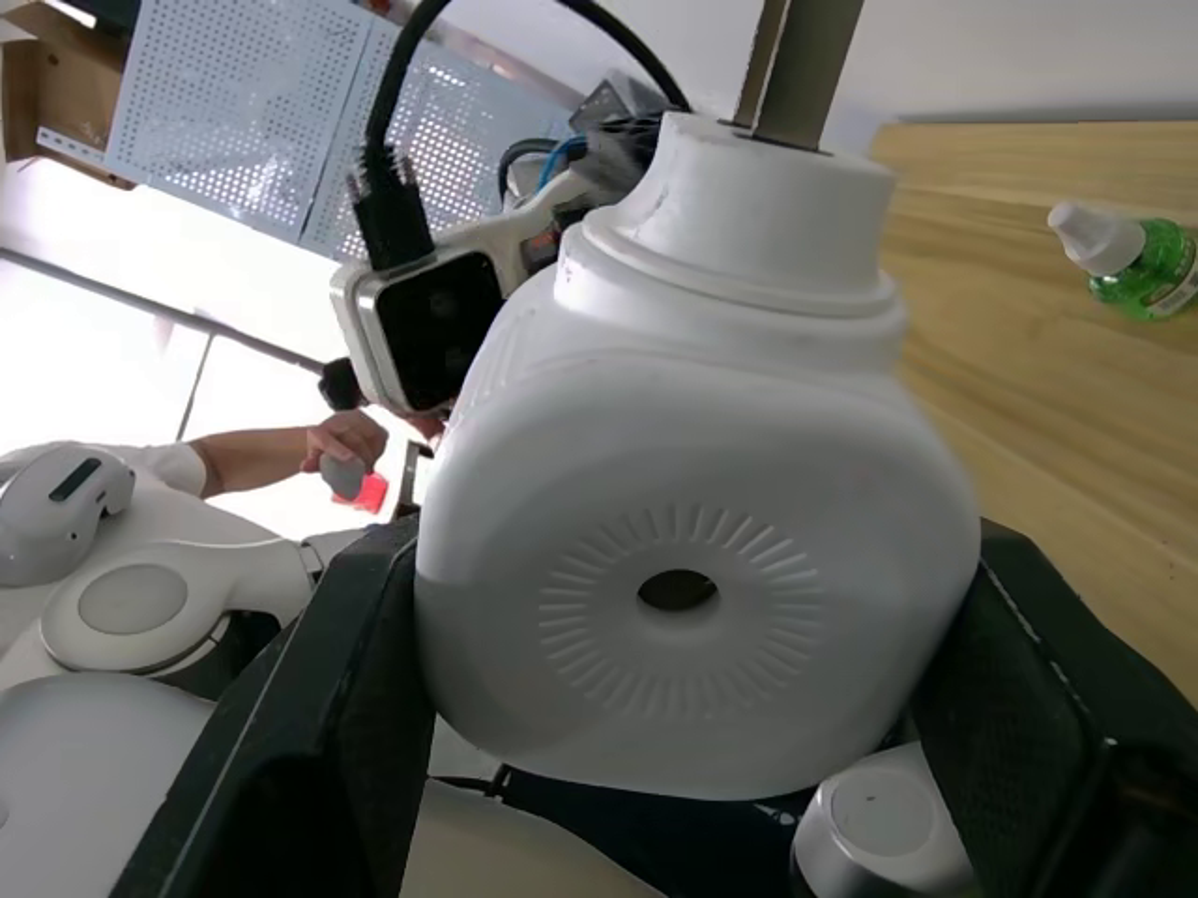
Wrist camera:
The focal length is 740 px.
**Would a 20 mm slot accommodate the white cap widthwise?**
No.

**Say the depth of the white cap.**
About 326 mm.

